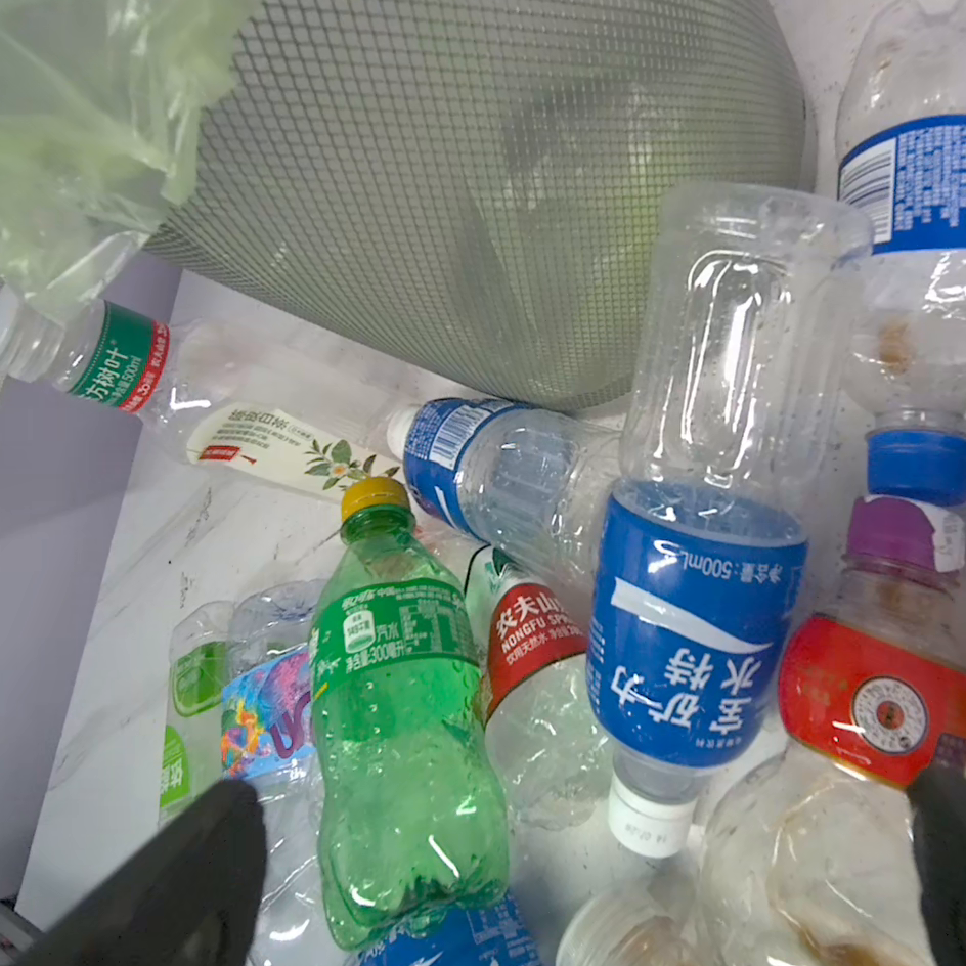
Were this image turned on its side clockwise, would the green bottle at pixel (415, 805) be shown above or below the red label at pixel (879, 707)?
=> Above
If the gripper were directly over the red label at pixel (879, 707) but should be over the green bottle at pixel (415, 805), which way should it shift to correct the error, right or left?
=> Left
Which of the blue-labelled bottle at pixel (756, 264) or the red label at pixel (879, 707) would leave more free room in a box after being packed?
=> The red label
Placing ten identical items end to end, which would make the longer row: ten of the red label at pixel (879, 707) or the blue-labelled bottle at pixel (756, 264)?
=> The blue-labelled bottle
